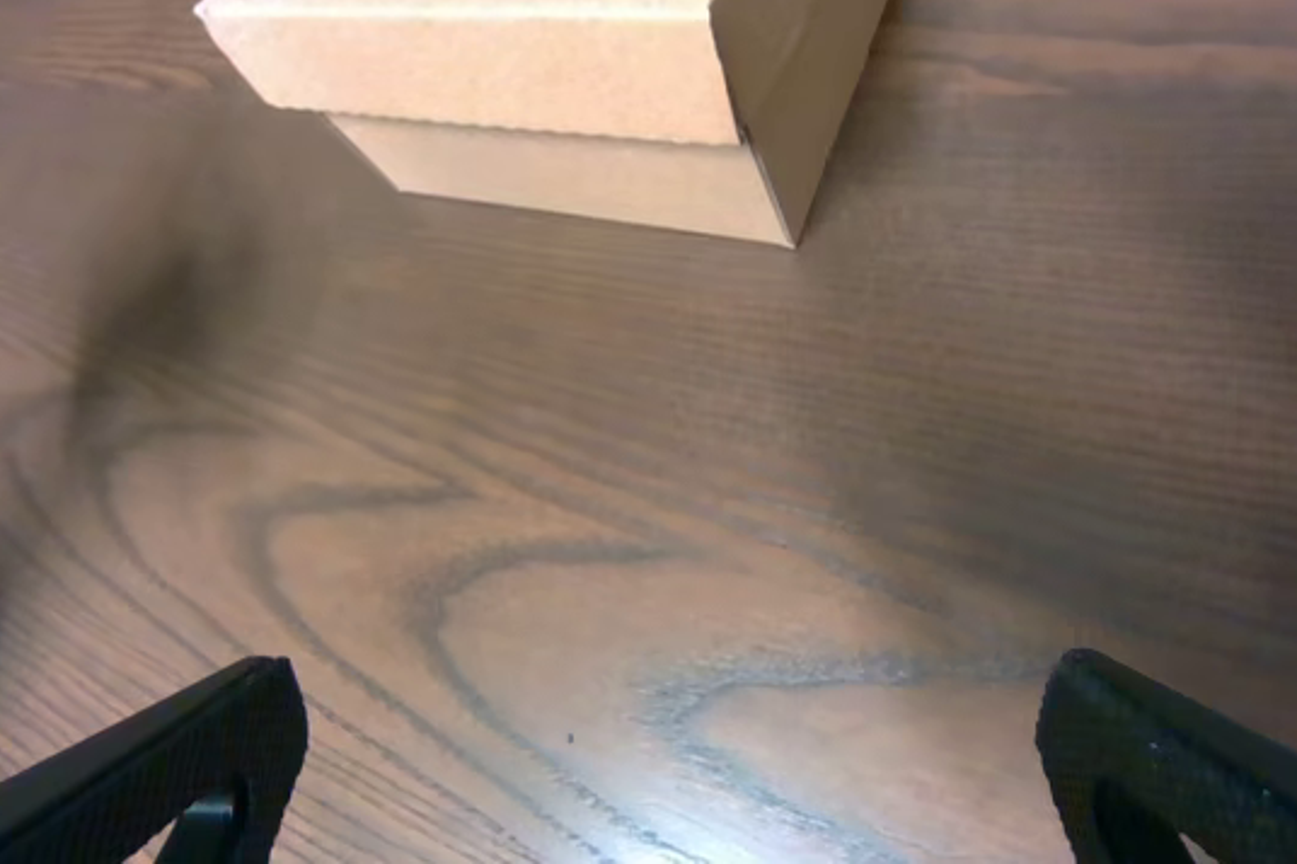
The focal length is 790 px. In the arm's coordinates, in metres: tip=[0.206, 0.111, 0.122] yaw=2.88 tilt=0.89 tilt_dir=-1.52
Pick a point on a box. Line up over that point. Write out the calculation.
Box: pixel (613, 105)
Going straight down, the gripper lands at: (844, 739)
Gap right in the image ≈ -0.036 m
Gap up in the image ≈ 0.160 m
Image right, in the arm's axes = (cos(yaw), sin(yaw)) = (cos(2.88), sin(2.88)) = (-0.966, 0.259)
Image up, in the arm's axes = (-sin(yaw), cos(yaw)) = (-0.259, -0.966)
Move = gap right * image right + gap up * image up = -0.036 * (-0.966, 0.259) + 0.160 * (-0.259, -0.966) = (-0.007, -0.164) m
New position = tip + move = (0.206, 0.111) + (-0.007, -0.164) = (0.199, -0.053) m
Distance to move = sqrt((-0.007)^2 + (-0.164)^2) = 0.164 m
Lined up before moving (within 0.02 m)? 0.164 >= 0.02, so no
